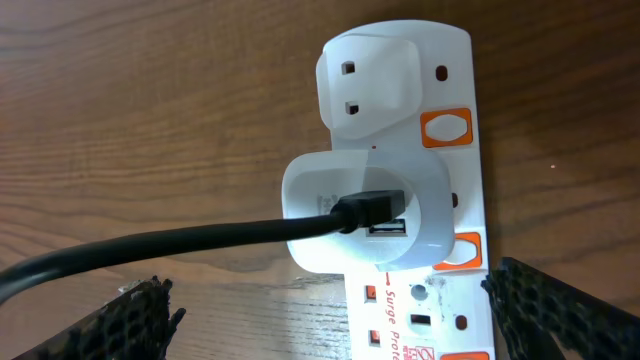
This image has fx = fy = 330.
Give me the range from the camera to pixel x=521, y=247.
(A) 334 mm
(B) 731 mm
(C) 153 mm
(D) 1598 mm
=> (C)
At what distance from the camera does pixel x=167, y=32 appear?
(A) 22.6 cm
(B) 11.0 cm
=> (A)
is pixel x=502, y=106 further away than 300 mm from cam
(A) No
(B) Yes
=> (A)
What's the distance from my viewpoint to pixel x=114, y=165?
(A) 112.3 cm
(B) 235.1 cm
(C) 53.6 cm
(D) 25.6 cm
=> (D)
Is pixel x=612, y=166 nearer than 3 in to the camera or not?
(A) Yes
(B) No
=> (B)
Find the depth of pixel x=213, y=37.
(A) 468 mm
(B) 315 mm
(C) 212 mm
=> (C)
